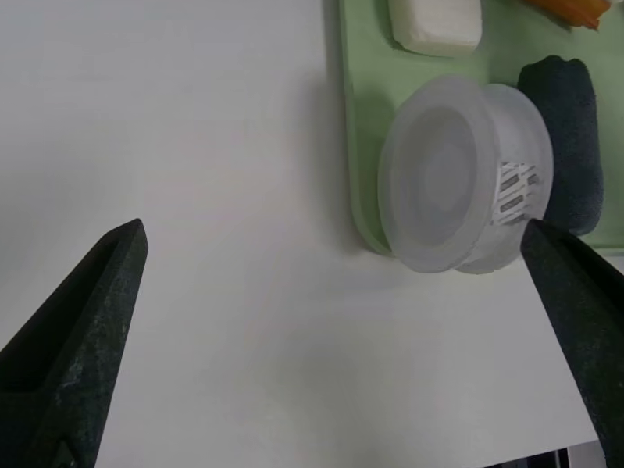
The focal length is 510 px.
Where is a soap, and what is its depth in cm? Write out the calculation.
Position in the image: (434, 1)
Edges: (390, 13), (480, 13)
Size in the image = 480 − 390 = 90 px
Physical size ≈ 6.1 cm
Depth = focal length × physical size ÷ size in the image = 510 × 6.1 ÷ 90 = 34.6 cm
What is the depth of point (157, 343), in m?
0.27
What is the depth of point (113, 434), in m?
0.26
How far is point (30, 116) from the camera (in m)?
0.26
